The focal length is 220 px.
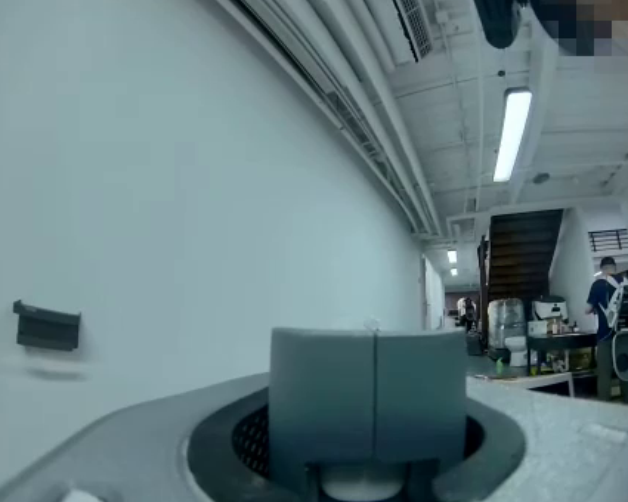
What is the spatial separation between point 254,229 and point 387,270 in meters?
1.811

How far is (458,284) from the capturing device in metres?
4.705

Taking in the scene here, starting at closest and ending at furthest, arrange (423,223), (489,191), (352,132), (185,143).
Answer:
(185,143) < (352,132) < (489,191) < (423,223)

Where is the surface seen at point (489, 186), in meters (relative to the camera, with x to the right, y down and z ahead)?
(2.316, -0.898, 2.352)

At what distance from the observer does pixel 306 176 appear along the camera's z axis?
1348 mm

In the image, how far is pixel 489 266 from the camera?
3.338 m

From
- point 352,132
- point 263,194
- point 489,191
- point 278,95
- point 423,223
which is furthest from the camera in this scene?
point 423,223

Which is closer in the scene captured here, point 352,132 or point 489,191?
point 352,132

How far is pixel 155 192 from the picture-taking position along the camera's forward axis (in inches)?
26.56

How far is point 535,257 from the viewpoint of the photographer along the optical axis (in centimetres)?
278.2

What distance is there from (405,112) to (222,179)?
1.728 metres

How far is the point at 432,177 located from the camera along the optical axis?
2522 mm

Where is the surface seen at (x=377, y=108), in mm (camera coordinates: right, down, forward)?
(507, -1245, 1685)

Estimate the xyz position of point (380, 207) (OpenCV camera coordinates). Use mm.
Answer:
(746, -505, 2431)

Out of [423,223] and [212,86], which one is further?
[423,223]

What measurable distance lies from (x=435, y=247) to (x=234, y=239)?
13.494 ft

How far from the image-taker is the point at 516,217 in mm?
2663

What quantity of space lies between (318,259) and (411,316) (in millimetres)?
2550

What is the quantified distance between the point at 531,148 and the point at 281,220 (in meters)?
2.335

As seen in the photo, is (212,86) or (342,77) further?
(342,77)

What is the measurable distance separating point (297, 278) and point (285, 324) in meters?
0.251

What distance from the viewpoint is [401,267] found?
2920 mm

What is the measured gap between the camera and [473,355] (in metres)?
3.323
